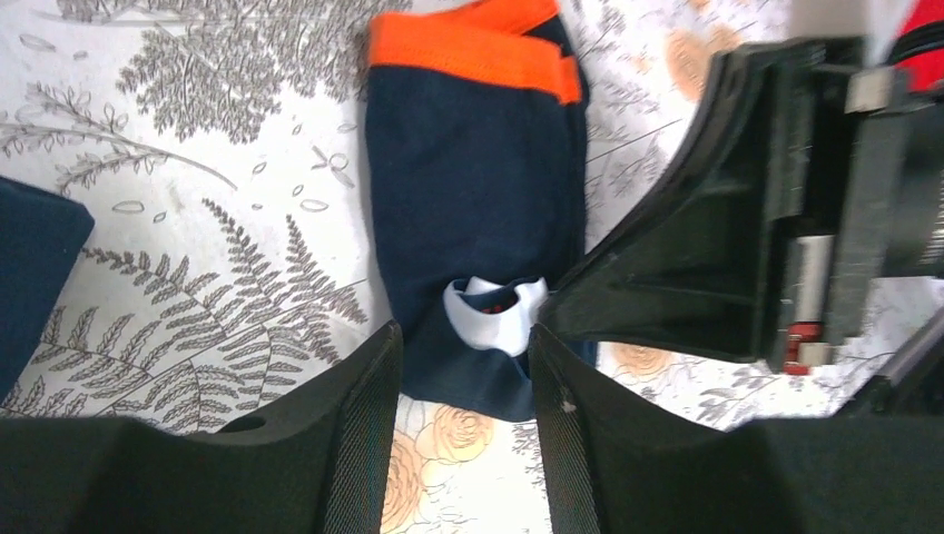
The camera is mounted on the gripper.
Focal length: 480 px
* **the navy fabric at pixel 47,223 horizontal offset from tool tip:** 5 inches left
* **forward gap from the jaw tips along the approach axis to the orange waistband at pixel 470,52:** 4 inches
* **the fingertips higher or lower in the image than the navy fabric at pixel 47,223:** lower
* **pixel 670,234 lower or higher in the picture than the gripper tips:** higher
